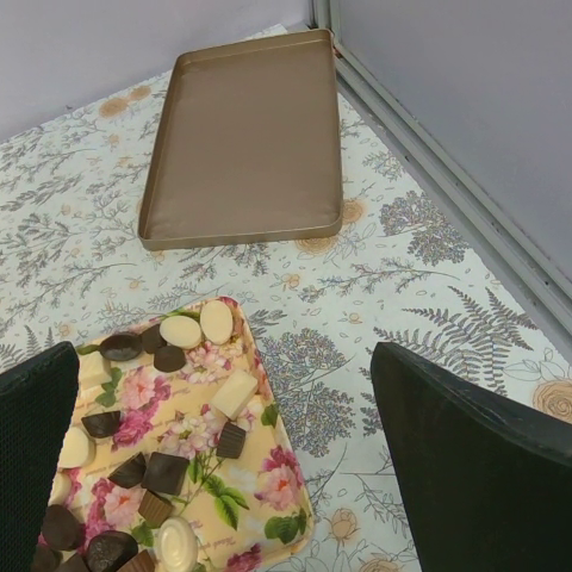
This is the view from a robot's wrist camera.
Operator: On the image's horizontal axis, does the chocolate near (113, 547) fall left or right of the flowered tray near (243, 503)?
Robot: Left.
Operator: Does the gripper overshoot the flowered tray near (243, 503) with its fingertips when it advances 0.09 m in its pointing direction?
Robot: Yes.
